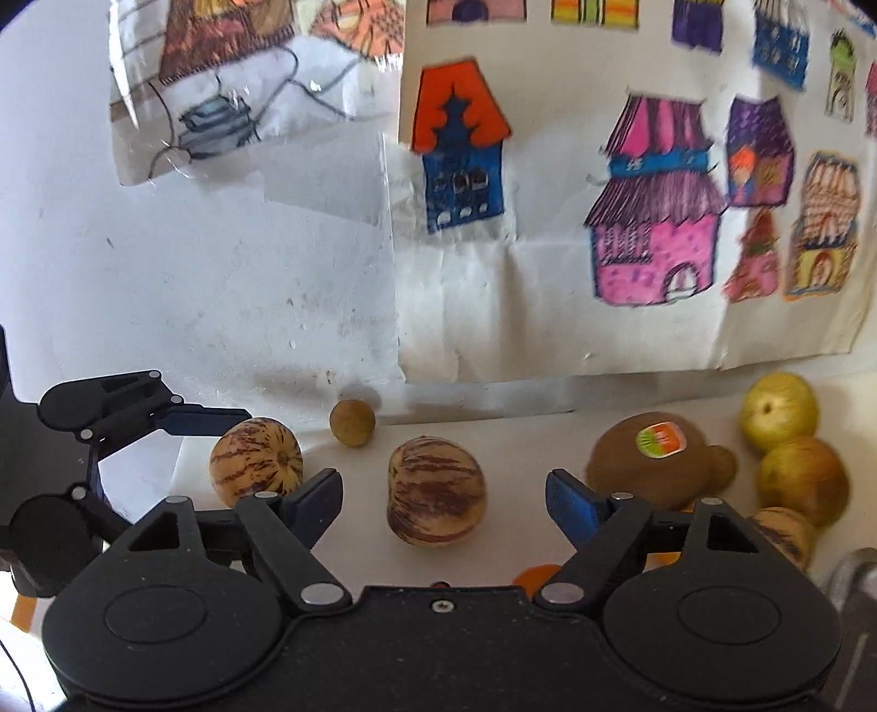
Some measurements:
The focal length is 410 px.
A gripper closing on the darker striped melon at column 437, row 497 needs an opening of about four centimetres.
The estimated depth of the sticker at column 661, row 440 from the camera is sixteen centimetres.
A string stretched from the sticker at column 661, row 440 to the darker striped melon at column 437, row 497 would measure ten centimetres.
